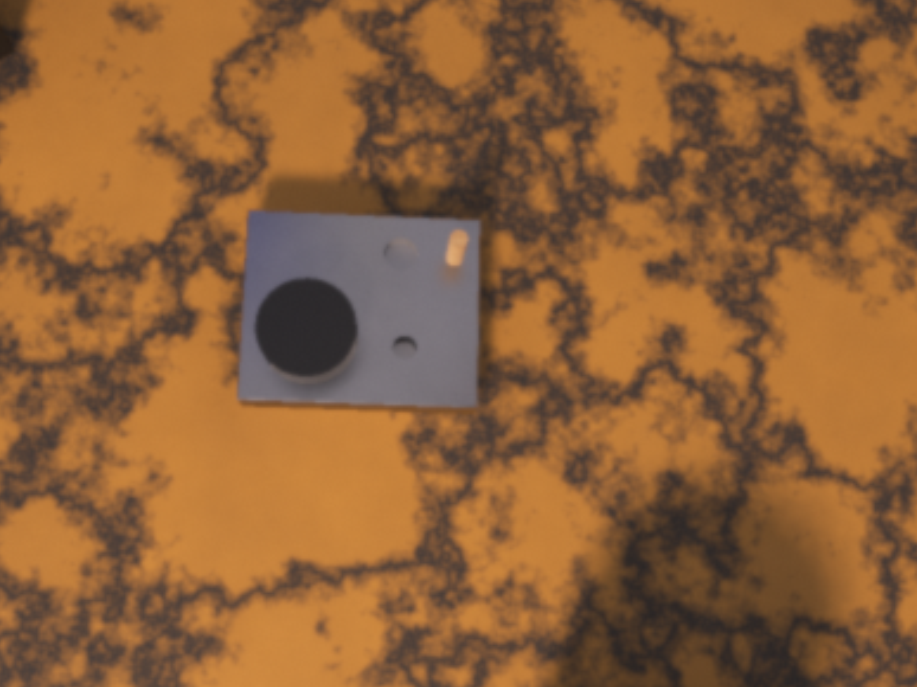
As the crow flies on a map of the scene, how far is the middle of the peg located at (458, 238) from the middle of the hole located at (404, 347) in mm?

35

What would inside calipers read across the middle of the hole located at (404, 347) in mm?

8

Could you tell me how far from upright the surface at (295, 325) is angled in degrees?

90

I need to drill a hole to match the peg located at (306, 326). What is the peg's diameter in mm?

32

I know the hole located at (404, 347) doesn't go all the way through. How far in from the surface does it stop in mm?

9

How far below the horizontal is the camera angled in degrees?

76

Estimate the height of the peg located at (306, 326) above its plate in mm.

12

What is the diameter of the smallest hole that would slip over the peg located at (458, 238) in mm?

6

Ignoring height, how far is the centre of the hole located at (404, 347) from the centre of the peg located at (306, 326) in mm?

31

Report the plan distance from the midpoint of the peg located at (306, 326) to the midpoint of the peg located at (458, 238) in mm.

55

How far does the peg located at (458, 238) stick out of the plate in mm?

19

